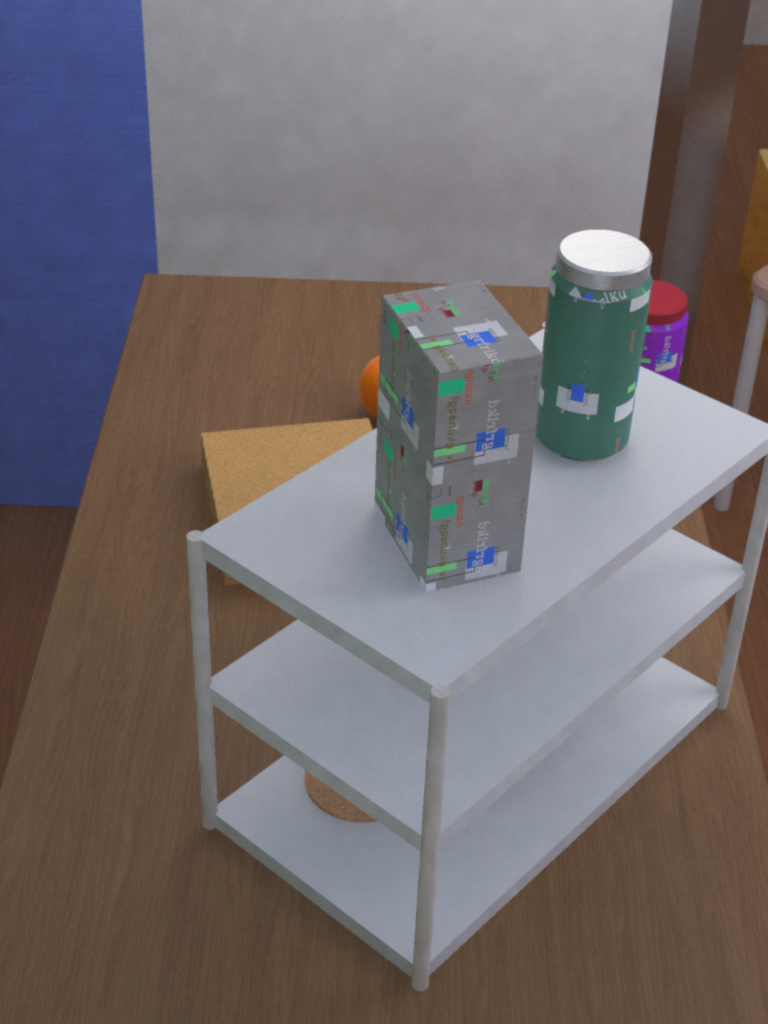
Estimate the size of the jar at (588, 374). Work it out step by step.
True span ≈ 16.3 cm
Edges: (578, 460), (607, 230)
Apparent span = √((607 - 578)² + (460 - 230)²) = 232 px
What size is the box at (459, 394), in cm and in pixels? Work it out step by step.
True span ≈ 19.2 cm
Edges: (453, 585), (463, 283)
Apparent span = √((463 - 453)² + (585 - 283)²) = 302 px
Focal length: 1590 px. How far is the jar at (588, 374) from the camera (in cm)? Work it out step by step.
Depth = focal length × true span / apparent span = 1590 × 16.3 / 232 = 111.7 cm
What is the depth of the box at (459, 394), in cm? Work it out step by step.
Depth = focal length × true span / apparent span = 1590 × 19.2 / 302 = 101.1 cm
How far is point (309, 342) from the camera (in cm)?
180.3
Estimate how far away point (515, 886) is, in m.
1.18
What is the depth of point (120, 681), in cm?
135.2
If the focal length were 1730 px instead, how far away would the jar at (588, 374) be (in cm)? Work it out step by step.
Depth = focal length × true span / apparent span = 1730 × 16.3 / 232 = 121.5 cm
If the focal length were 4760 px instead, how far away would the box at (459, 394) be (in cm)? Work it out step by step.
Depth = focal length × true span / apparent span = 4760 × 19.2 / 302 = 302.6 cm
